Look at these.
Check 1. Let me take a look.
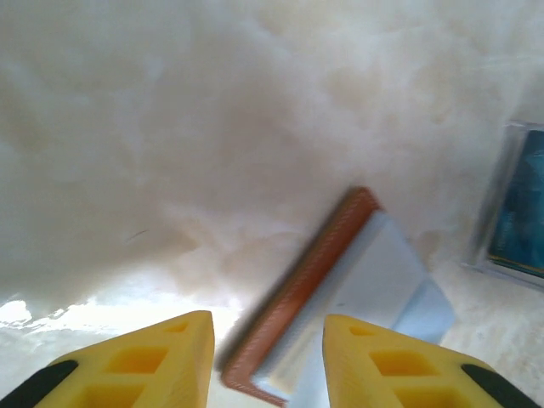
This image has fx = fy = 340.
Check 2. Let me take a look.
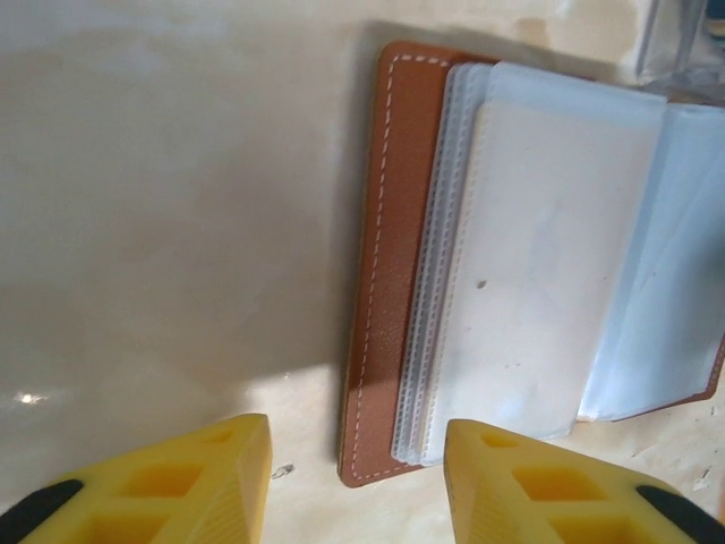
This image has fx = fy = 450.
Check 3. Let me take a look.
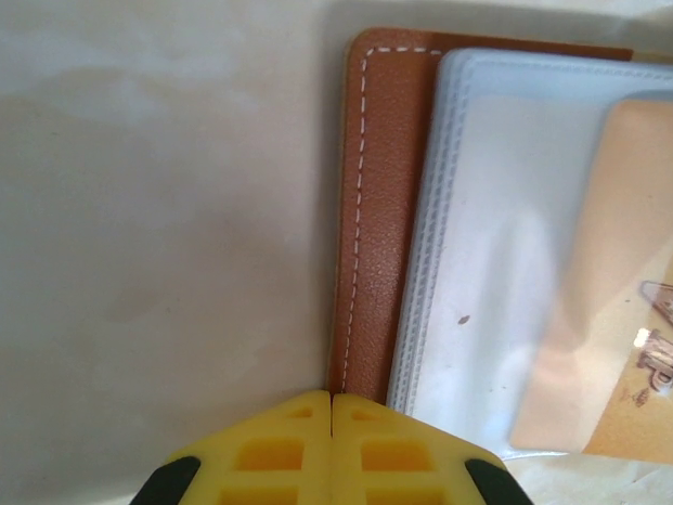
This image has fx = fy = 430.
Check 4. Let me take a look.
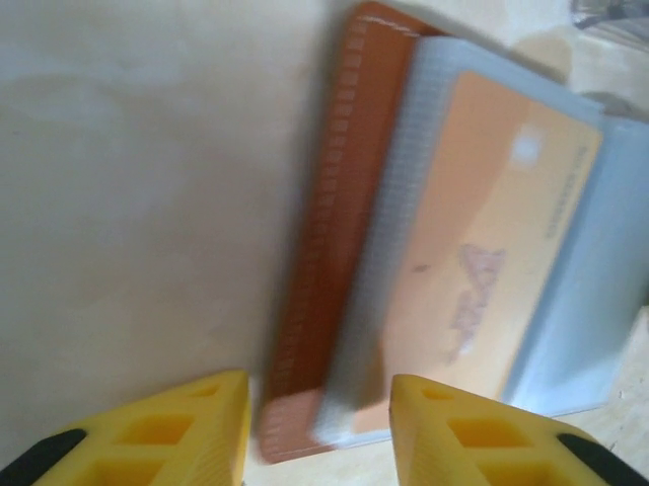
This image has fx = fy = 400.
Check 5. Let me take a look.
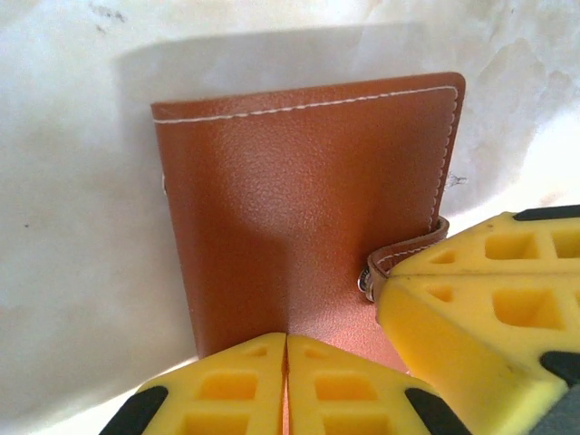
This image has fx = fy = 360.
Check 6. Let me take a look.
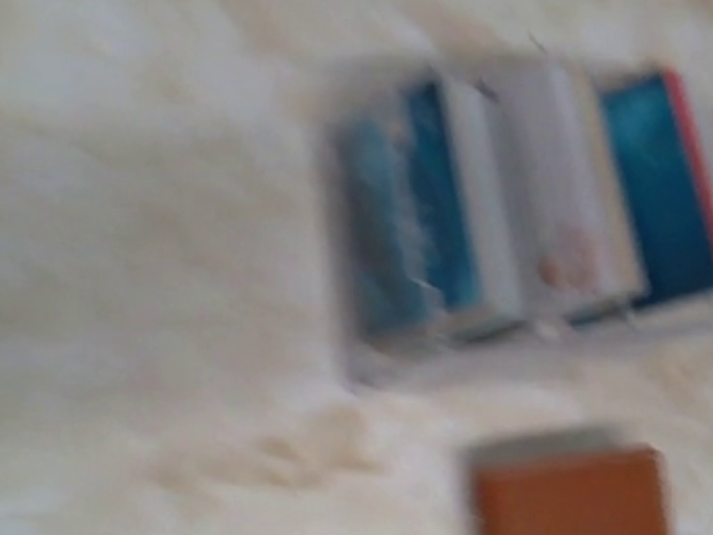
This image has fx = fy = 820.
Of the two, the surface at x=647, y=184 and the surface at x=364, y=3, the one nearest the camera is the surface at x=647, y=184.
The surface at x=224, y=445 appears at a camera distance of 10.6 inches.
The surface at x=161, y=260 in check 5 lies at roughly 3.3 inches from the camera.
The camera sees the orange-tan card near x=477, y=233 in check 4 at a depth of 3.7 inches.
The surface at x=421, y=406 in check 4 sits 2.9 inches from the camera.
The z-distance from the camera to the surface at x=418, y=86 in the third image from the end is 3.2 inches.
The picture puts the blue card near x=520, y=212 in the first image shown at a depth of 8.7 inches.
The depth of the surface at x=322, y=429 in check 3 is 2.8 inches.
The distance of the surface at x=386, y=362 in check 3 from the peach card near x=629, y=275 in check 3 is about 2.4 inches.
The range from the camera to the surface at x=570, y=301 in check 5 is 2.6 inches.
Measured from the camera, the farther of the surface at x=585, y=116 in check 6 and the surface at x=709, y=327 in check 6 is the surface at x=709, y=327 in check 6.
